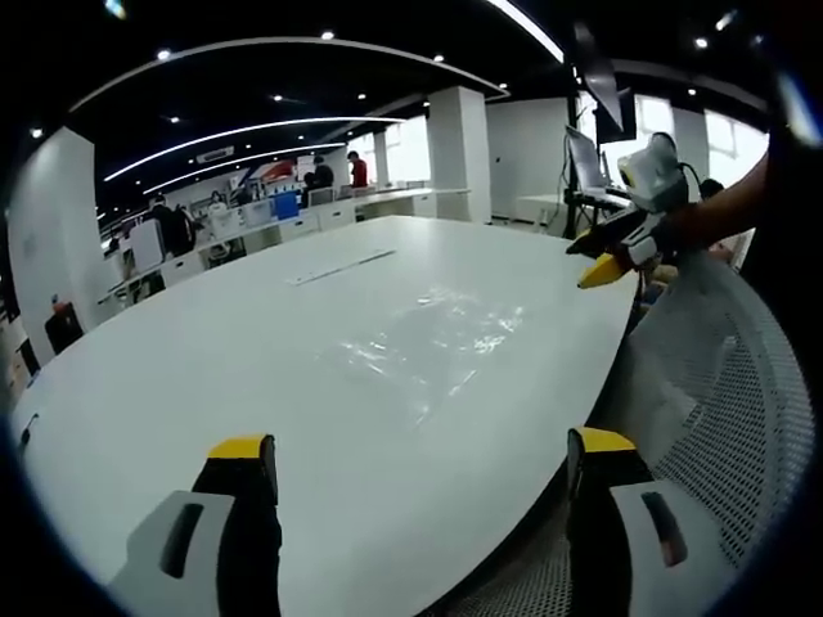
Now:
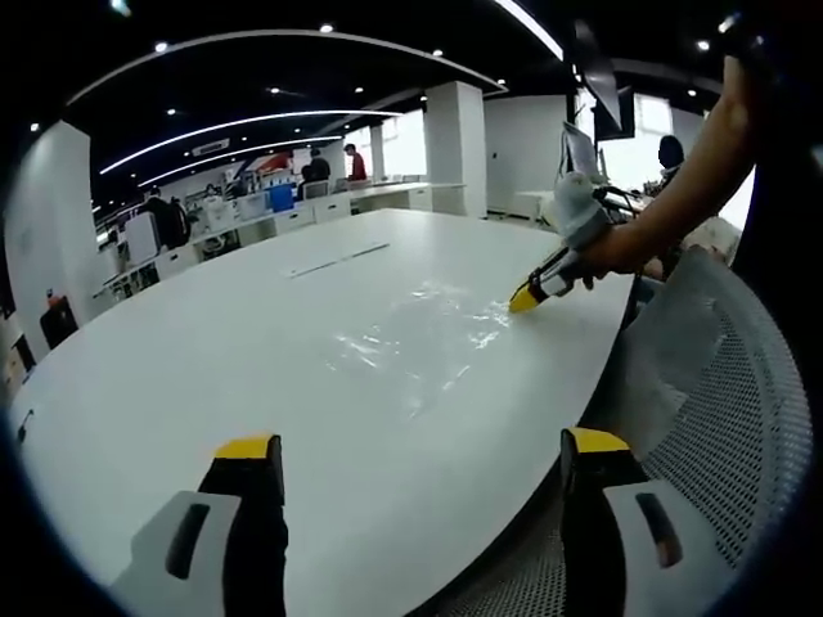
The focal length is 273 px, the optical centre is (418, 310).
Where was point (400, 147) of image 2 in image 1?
[403, 153]
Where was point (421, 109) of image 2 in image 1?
[423, 115]
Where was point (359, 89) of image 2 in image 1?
[362, 95]
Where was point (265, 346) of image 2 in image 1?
[271, 353]
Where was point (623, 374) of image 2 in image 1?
[628, 377]
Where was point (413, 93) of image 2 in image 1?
[415, 99]
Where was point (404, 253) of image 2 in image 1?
[409, 260]
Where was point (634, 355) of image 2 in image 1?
[640, 358]
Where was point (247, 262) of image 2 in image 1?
[251, 270]
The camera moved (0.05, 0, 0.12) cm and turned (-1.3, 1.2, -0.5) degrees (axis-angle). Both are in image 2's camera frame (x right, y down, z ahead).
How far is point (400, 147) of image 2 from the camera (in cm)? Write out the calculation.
Same point in image 1: (403, 153)
Lens distortion: too large to triangulate
Estimated depth ≈ 549.8 cm
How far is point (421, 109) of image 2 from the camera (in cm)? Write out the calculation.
Same point in image 1: (423, 115)
Lens distortion: too large to triangulate
Estimated depth ≈ 479.2 cm
